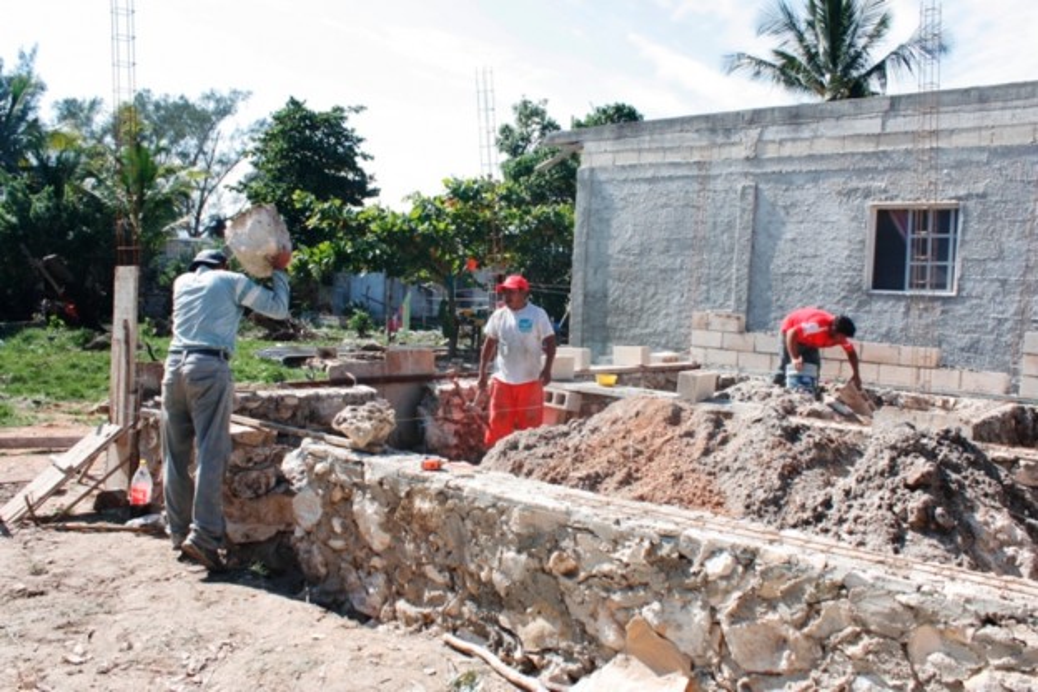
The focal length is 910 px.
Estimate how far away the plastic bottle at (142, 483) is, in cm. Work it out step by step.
Edges: (144, 459), (136, 507)
Actual span ≈ 30.3 cm
Span in the image = √((144 − 136)² + (507 − 459)²) = 49 px
Depth = focal length × actual span ÷ span in the image = 910 × 30.3 ÷ 49 = 562.7 cm
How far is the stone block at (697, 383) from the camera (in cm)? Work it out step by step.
Edges: (676, 385), (717, 385)
Actual span ≈ 27.8 cm
Span in the image = 717 − 676 = 41 px
Depth = focal length × actual span ÷ span in the image = 910 × 27.8 ÷ 41 = 617.0 cm
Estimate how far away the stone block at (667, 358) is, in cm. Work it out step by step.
Edges: (650, 357), (681, 356)
Actual span ≈ 34.3 cm
Span in the image = √((681 − 650)² + (357 − 356)²) = 31 px
Depth = focal length × actual span ÷ span in the image = 910 × 34.3 ÷ 31 = 1006.9 cm
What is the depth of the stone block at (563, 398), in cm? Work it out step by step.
Edges: (544, 390), (581, 402)
Actual span ≈ 30.6 cm
Span in the image = √((581 − 544)² + (402 − 390)²) = 39 px
Depth = focal length × actual span ÷ span in the image = 910 × 30.6 ÷ 39 = 714.0 cm
